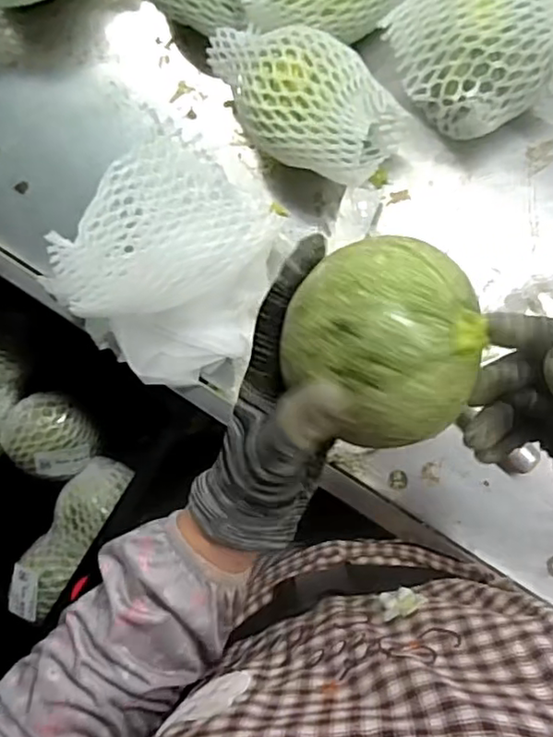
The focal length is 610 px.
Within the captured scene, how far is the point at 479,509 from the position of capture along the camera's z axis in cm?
51.4

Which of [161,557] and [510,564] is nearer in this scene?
[161,557]

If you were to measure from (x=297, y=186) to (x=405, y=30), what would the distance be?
0.514 feet

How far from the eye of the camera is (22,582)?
0.713 metres

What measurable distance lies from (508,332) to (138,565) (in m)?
0.215

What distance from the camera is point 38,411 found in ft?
2.371

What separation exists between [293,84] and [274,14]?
0.094 m

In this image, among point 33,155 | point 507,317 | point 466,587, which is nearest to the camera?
point 507,317

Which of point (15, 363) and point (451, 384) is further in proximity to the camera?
point (15, 363)

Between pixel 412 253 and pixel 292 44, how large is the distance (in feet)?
1.001

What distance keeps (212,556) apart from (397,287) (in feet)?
0.547

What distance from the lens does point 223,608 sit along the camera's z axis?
324mm

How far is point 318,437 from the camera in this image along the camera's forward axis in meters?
0.256

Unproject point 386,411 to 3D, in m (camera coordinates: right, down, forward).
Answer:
(0.047, 0.018, 0.253)

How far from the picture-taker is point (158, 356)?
0.548 m

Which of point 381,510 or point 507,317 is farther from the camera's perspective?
point 381,510

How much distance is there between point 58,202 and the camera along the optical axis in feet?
2.020

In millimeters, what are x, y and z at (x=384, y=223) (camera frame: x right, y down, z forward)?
(100, -131, 552)

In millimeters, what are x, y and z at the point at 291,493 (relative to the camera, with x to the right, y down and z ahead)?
(8, 59, 286)

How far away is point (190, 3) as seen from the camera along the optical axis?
1.820ft

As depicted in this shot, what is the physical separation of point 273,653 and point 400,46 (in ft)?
1.511

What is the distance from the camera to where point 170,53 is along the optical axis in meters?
0.616

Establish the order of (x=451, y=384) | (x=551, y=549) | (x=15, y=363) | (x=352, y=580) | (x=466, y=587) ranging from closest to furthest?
(x=451, y=384) → (x=466, y=587) → (x=352, y=580) → (x=551, y=549) → (x=15, y=363)
